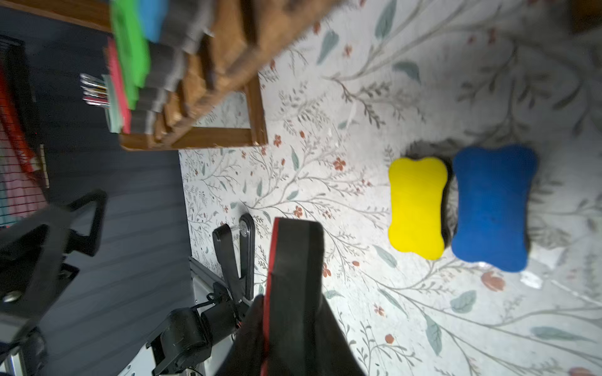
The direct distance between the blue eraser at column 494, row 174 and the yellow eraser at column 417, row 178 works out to 4.1 centimetres.
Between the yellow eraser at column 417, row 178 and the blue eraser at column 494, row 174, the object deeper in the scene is the yellow eraser.
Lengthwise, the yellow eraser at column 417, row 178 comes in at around 6.7 centimetres.
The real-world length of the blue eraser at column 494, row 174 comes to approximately 6.5 centimetres.
